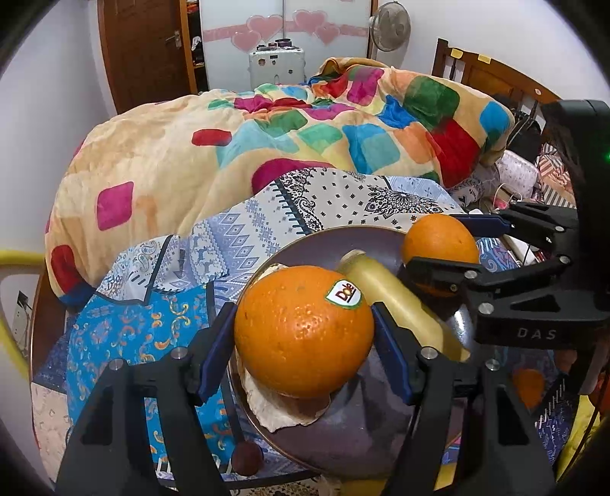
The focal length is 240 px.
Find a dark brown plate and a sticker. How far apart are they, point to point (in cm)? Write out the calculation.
Dark brown plate: pixel (357, 440), depth ~ 10.4 cm
Sticker: pixel (344, 293), depth ~ 9.6 cm
Gap across the image ~ 10.0 cm
Depth gap = 10.4 - 9.6 = 0.8 cm
Total distance = sqrt(gap across the image**2 + depth gap**2) = sqrt(10.0**2 + 0.8**2) = 10.0 cm
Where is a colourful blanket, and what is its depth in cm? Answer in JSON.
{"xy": [166, 166], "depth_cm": 34.1}
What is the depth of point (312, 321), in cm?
8.5
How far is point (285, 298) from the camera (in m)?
0.092
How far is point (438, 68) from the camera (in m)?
1.001
